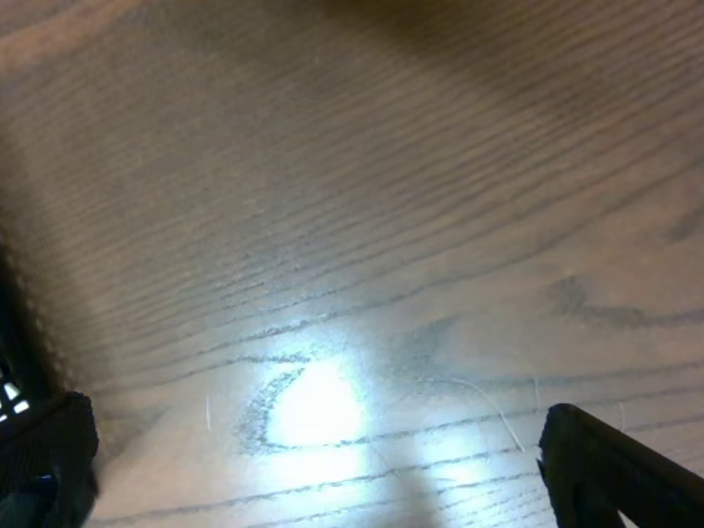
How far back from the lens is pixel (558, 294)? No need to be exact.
Approximately 9 inches.
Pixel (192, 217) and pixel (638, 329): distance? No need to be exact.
~8 inches
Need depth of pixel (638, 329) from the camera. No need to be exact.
Roughly 9 inches from the viewpoint.
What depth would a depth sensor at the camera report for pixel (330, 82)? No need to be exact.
Its depth is about 8 inches.
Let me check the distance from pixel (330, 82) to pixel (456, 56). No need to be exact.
They're about 2 inches apart.
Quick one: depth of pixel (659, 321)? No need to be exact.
Approximately 9 inches.
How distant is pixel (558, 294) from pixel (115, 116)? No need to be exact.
They're about 9 inches apart.
